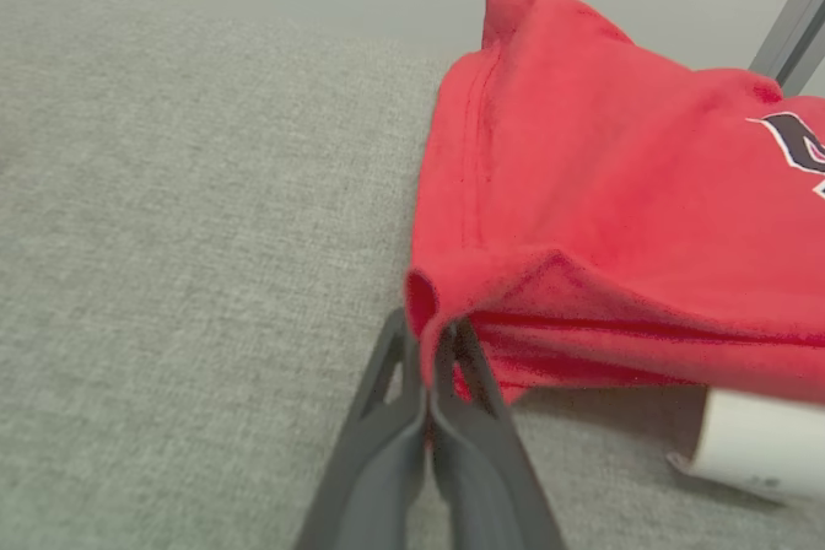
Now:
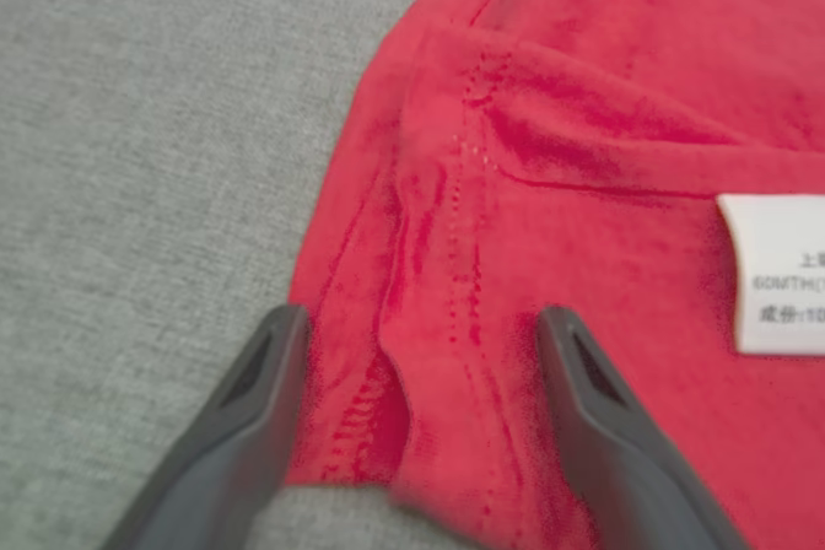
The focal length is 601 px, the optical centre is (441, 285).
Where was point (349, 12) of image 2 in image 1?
[341, 296]
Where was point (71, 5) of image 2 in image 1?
[16, 326]
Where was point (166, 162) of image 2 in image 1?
out of view
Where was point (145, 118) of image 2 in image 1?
[99, 510]
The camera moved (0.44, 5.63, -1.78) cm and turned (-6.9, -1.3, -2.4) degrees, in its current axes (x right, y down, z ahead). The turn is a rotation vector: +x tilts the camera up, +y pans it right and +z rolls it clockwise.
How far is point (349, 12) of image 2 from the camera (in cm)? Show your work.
Match in image 1: (341, 296)
Lens distortion: small
With the camera's turn undone = (341, 296) rotated by (6.9, 1.3, 2.4) degrees = (356, 220)
Parallax in y = 220 - 12 = 208 px
Pixels from centre = 220 - 285 = -65 px
Depth = (focal length * move down - pixels from centre * move ahead) / parallax = (601 * 5.63 - (-65) * (-1.78)) / 208 = (3383.63 - 115.7) / 208 = 3267.93 / 208 = 15.7 cm
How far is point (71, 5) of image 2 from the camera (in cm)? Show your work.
Match in image 1: (16, 326)
Lens distortion: too large to triangulate
Estimated depth ≈ 13.7 cm
